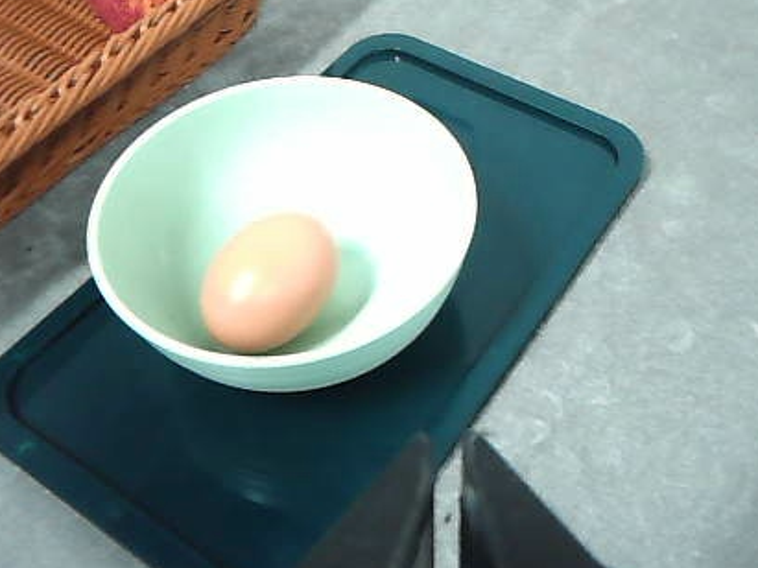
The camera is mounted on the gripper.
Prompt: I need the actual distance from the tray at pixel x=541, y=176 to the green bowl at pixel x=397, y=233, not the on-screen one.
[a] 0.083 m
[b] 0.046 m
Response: [a]

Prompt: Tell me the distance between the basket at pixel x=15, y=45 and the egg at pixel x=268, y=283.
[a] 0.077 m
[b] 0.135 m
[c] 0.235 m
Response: [c]

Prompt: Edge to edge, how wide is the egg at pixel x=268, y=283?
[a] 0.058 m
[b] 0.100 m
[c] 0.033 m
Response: [a]

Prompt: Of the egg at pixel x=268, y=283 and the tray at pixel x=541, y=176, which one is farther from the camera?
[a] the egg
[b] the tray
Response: [b]

